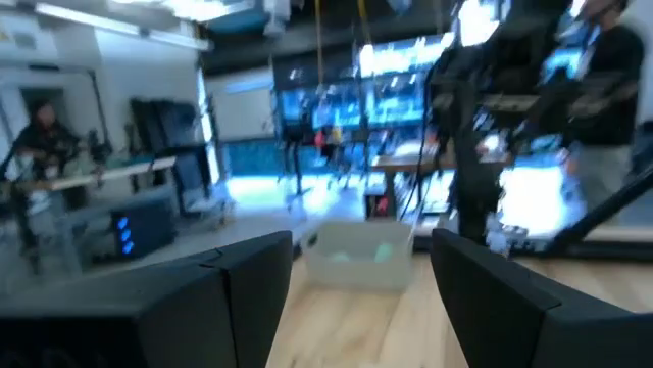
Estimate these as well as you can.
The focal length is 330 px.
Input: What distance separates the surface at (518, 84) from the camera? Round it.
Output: 0.36 m.
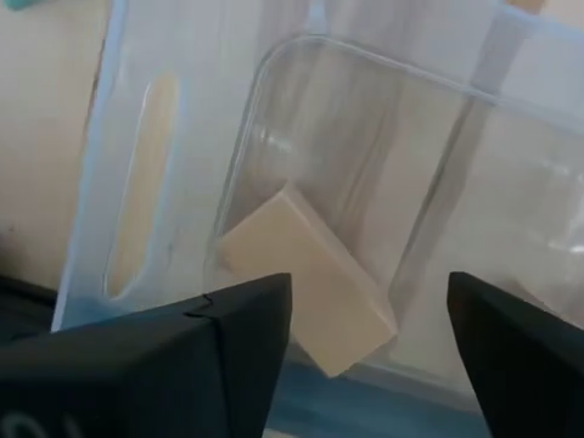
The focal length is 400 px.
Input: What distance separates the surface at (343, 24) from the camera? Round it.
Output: 0.14 m.
